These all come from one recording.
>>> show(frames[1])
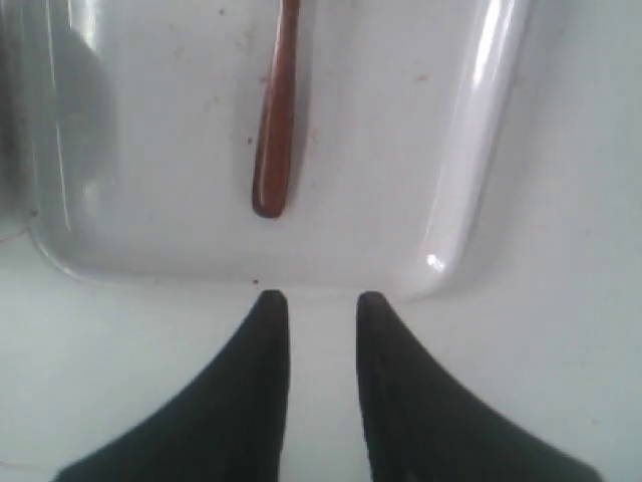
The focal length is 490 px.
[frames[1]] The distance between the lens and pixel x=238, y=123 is 21.8 centimeters.
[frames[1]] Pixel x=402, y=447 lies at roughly 6.2 centimeters from the camera.
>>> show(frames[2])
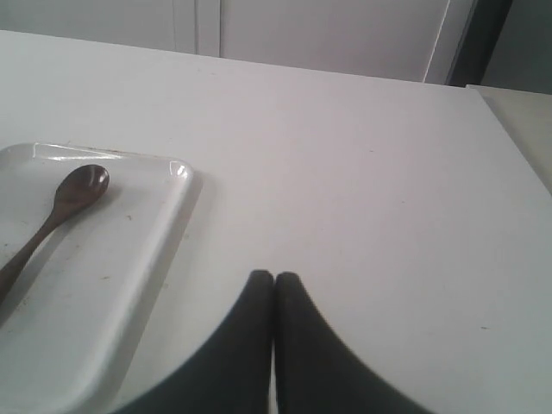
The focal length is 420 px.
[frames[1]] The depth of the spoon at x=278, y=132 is 21.6 centimeters.
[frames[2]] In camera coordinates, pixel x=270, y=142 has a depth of 51.7 centimeters.
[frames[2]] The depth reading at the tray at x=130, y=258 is 34.1 centimeters.
